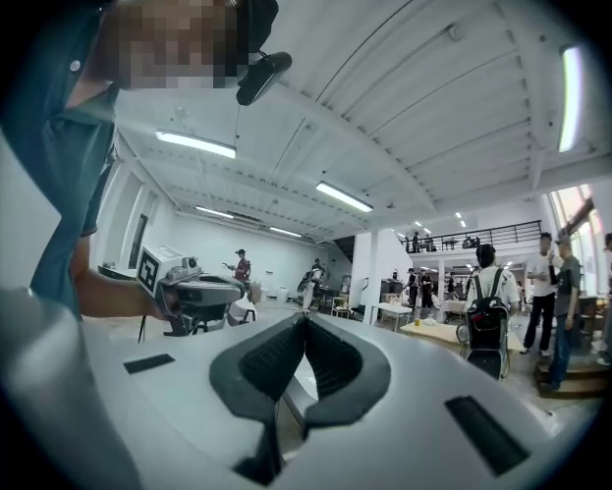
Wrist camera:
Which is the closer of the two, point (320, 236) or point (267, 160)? point (267, 160)
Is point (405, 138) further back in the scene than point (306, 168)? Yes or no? no
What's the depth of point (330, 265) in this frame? approximately 18.9ft
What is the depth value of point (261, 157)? approximately 6.8ft
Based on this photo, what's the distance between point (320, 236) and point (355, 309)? approximately 8.5ft
